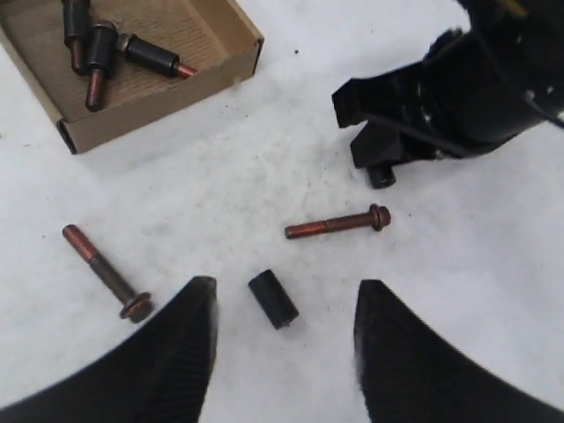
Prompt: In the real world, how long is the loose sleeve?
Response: Approximately 3 cm

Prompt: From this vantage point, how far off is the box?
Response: Approximately 30 cm

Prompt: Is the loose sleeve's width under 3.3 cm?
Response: Yes

